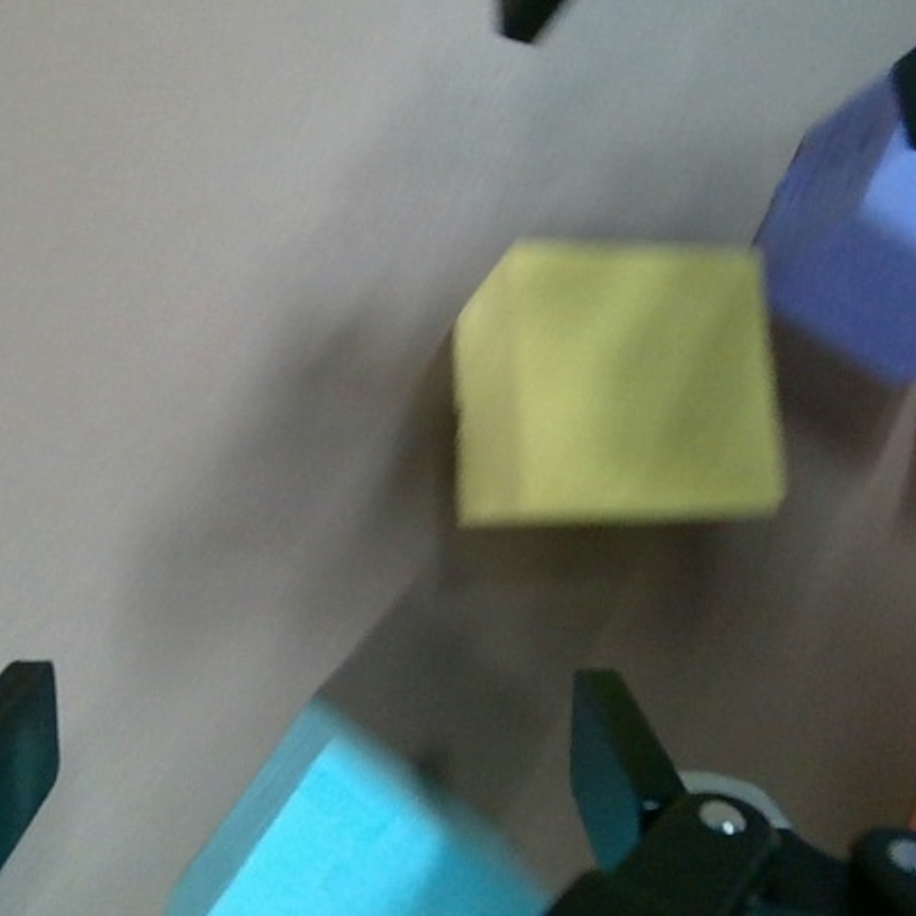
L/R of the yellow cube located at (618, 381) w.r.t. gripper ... right
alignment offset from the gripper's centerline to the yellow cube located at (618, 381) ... right by 6.5 centimetres; up by 6.0 centimetres
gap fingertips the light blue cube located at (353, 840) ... 3.0 centimetres
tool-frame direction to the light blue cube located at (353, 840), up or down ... down
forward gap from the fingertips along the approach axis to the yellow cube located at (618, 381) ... 3.5 centimetres
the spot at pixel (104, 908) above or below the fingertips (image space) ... below
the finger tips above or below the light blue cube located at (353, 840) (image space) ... above
